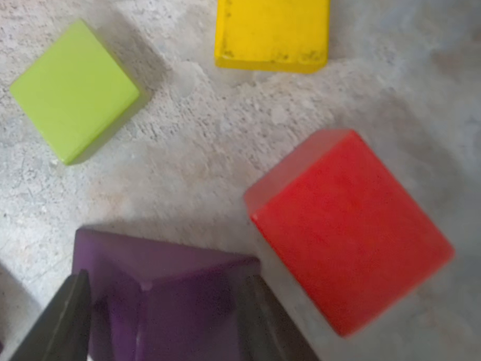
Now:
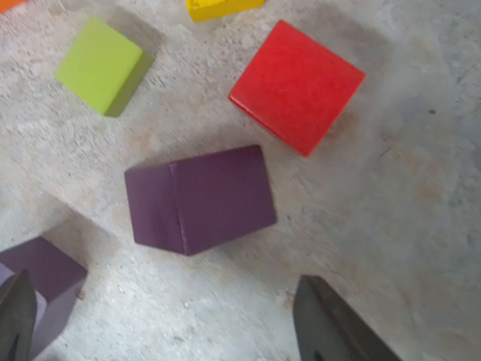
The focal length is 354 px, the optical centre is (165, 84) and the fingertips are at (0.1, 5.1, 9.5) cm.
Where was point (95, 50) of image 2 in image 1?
[74, 73]
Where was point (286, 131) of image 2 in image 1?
[324, 294]
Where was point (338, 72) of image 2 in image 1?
[417, 238]
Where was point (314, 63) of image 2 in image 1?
[384, 212]
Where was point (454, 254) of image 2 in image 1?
out of view
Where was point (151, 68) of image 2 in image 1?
[143, 110]
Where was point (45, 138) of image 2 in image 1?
out of view
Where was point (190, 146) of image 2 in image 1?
[172, 228]
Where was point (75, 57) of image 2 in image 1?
[44, 73]
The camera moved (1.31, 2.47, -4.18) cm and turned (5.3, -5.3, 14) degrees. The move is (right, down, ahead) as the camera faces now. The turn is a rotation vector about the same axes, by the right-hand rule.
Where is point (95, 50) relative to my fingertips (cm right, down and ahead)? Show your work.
In image 1: (74, 73)
Lens distortion: small
Corrected for the turn = (74, 73) rotated by (-5.3, 5.3, -14) degrees = (112, 123)
Disparity in y = 123 - 50 = 73 px
Pixels from centre = 123 - 84 = 39 px
Depth = (focal length × move down - pixels from centre × move ahead) / disparity = (354 × 2.47 - 39 × (-4.18)) / 73 = (874.38 - (-163.02)) / 73 = 1037.4 / 73 = 14.2 cm
Right of the camera ≈ -2.8 cm
Down from the camera ≈ -1.2 cm
From the fingertips = (right, down, depth) - fingertips = (-2.8, -1.2, 14.2) - (0.1, 5.1, 9.5) = (-2.9, -6.3, 4.7) cm
Between the fingers? no
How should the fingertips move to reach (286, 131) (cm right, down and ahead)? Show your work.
In image 1: (324, 294)
Lens distortion: small
Corrected for the turn = (324, 294) rotated by (-5.3, 5.3, -14) degrees = (433, 299)
Disparity in y = 299 - 131 = 168 px
Pixels from centre = 299 - 84 = 215 px
Depth = (focal length × move down - pixels from centre × move ahead) / disparity = (354 × 2.47 - 215 × (-4.18)) / 168 = (874.38 - (-898.7)) / 168 = 1773.08 / 168 = 10.6 cm
Right of the camera = (x - centre x) × depth / focal length = (286 - 165) × 10.6 / 354 = 3.6 cm
Down from the camera = (y - centre y) × depth / focal length = (131 - 84) × 10.6 / 354 = 1.4 cm
From the fingertips = (right, down, depth) - fingertips = (3.6, 1.4, 10.6) - (0.1, 5.1, 9.5) = (3.5, -3.7, 1.1) cm
Between the fingers? no
